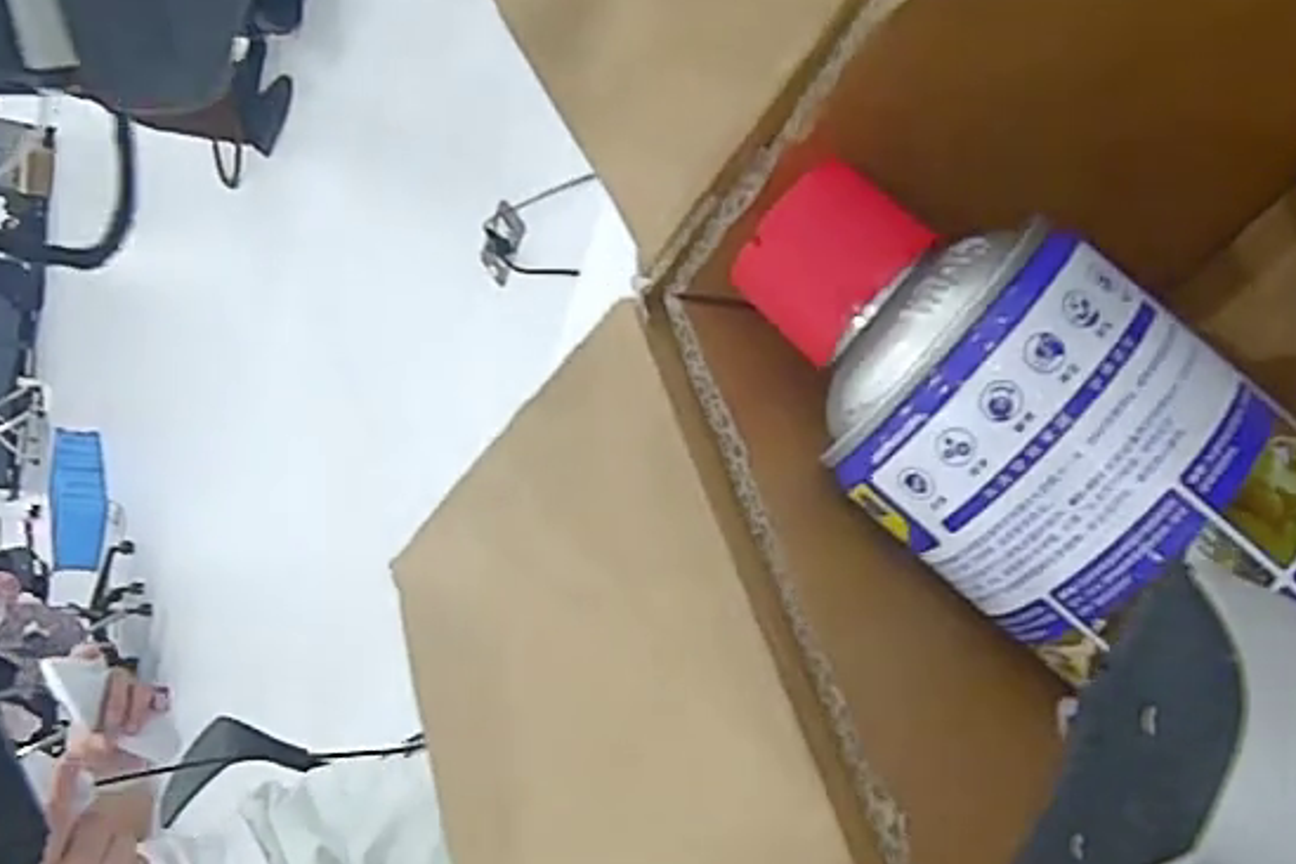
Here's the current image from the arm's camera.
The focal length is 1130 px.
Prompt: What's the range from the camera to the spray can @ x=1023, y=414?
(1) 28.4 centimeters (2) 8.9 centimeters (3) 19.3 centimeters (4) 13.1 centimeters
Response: (3)

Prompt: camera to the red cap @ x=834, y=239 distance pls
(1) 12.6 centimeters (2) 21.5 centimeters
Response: (2)

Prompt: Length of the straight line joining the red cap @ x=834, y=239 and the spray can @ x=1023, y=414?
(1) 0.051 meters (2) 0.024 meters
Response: (1)

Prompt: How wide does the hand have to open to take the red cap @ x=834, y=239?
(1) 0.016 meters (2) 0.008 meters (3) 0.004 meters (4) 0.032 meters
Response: (4)

